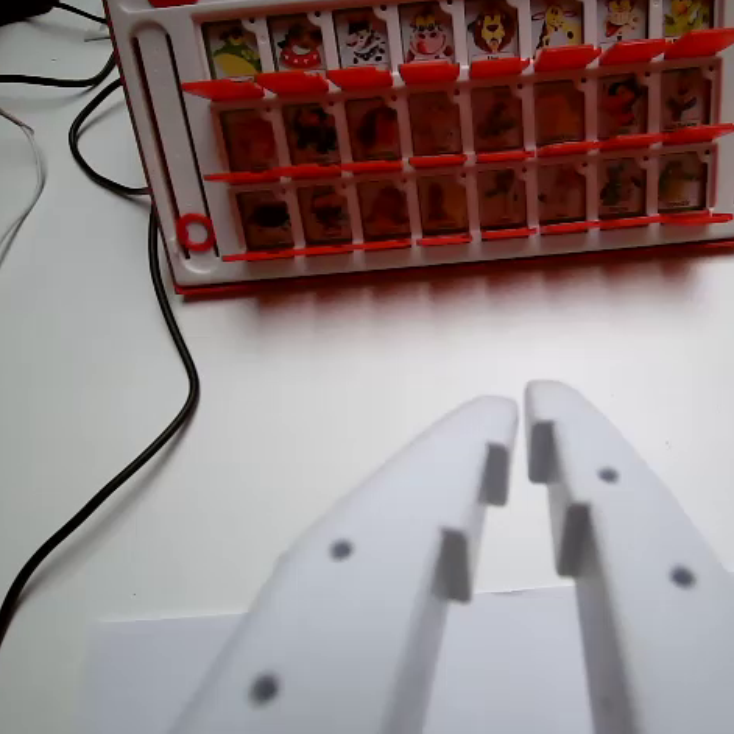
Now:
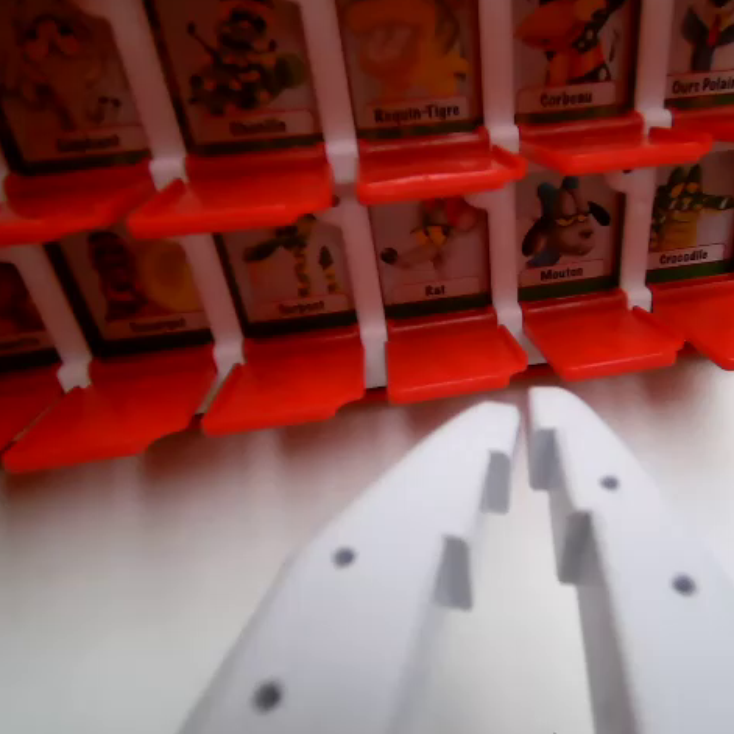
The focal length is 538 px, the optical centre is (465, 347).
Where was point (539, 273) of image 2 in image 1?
[608, 208]
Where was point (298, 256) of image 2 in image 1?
[505, 196]
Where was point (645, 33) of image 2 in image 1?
[650, 105]
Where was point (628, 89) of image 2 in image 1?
[645, 128]
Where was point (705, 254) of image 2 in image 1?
[687, 202]
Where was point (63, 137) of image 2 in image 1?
[429, 146]
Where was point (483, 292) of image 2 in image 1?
[582, 216]
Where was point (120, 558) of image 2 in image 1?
[423, 316]
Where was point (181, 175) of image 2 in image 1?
[473, 157]
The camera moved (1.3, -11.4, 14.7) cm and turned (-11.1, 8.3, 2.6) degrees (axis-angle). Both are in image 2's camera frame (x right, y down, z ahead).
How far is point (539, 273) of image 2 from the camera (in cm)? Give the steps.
Same point in image 1: (608, 208)
Lens distortion: small
With the camera's turn undone = (608, 208) rotated by (11.1, -8.3, -2.6) degrees = (525, 90)
Shift in y = 90 - 273 = -183 px
Pixels from centre = 90 - 347 = -257 px
Depth = (focal length * move down - pixels from centre * move ahead) / shift = (538 * (-11.4) - (-257) * 14.7) / (-183) = (-6133.2 - (-3777.9)) / (-183) = -2355.3 / (-183) = 12.9 cm
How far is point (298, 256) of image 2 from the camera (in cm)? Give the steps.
Same point in image 1: (505, 196)
Lens distortion: small
With the camera's turn undone = (505, 196) rotated by (11.1, -8.3, -2.6) degrees = (417, 75)
Shift in y = 75 - 256 = -181 px
Pixels from centre = 75 - 347 = -272 px
Depth = (focal length * move down - pixels from centre * move ahead) / shift = (538 * (-11.4) - (-272) * 14.7) / (-181) = (-6133.2 - (-3998.4)) / (-181) = -2134.8 / (-181) = 11.8 cm
